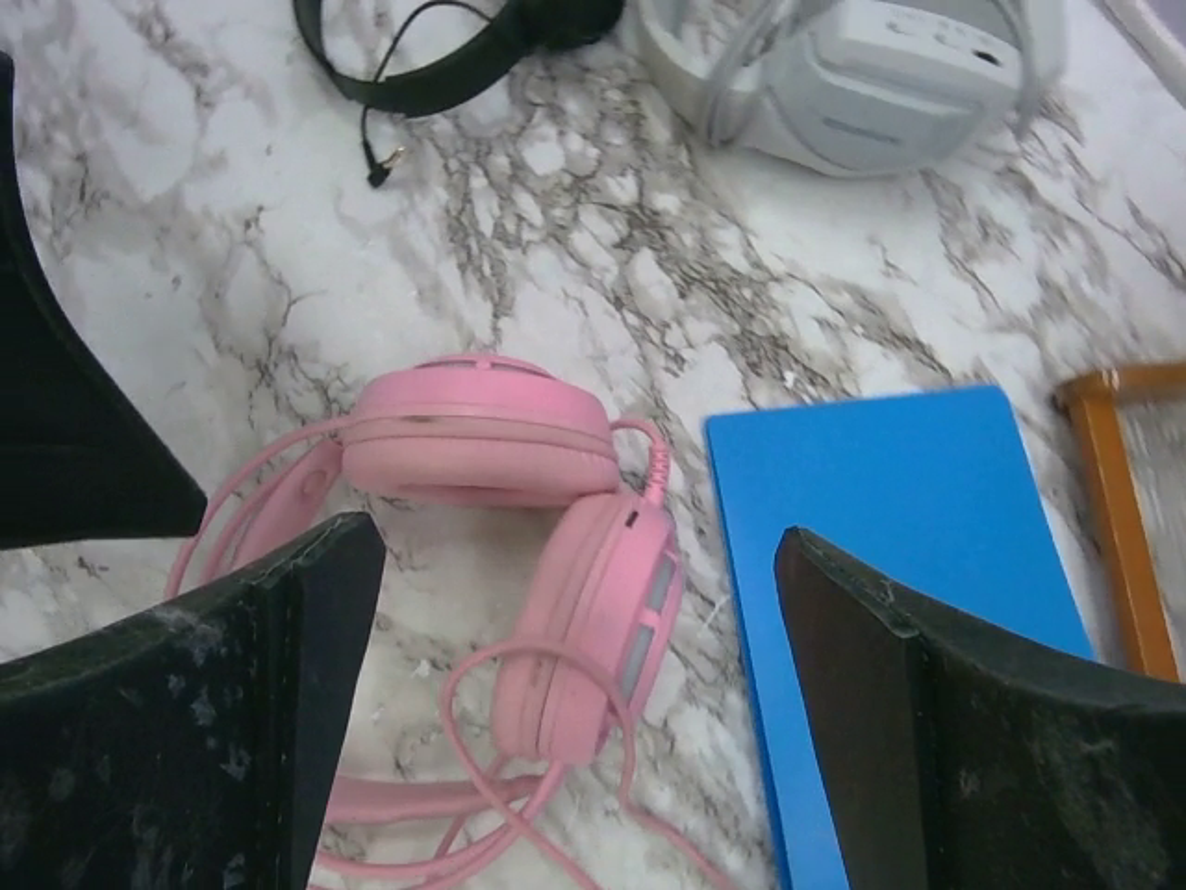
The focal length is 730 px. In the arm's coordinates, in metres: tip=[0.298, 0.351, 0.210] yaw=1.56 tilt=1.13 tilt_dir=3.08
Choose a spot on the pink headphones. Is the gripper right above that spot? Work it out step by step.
Pink headphones: at (484, 431)
Where the gripper would land: (556, 583)
Error right in the picture: about -0.025 m
Error up in the picture: about 0.050 m
Picture right, in the arm's axes = (cos(yaw), sin(yaw)) = (cos(1.56), sin(1.56)) = (0.011, 1.000)
Picture up, in the arm's axes = (-sin(yaw), cos(yaw)) = (-1.000, 0.011)
Move = error right * picture right + error up * picture up = -0.025 * (0.011, 1.000) + 0.050 * (-1.000, 0.011) = (-0.050, -0.024) m
Target = tip + move = (0.298, 0.351) + (-0.050, -0.024) = (0.248, 0.327) m
Length of the move = sqrt((-0.050)^2 + (-0.024)^2) = 0.055 m
Lined up (within 0.02 m)? 0.055 >= 0.02, so no
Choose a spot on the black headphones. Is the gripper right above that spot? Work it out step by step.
Black headphones: at (475, 63)
Where the gripper would land: (556, 583)
Error right in the picture: about -0.038 m
Error up in the picture: about 0.245 m
Picture right, in the arm's axes = (cos(yaw), sin(yaw)) = (cos(1.56), sin(1.56)) = (0.011, 1.000)
Picture up, in the arm's axes = (-sin(yaw), cos(yaw)) = (-1.000, 0.011)
Move = error right * picture right + error up * picture up = -0.038 * (0.011, 1.000) + 0.245 * (-1.000, 0.011) = (-0.245, -0.035) m
Target = tip + move = (0.298, 0.351) + (-0.245, -0.035) = (0.053, 0.316) m
Length of the move = sqrt((-0.245)^2 + (-0.035)^2) = 0.247 m
Lined up (within 0.02 m)? 0.247 >= 0.02, so no
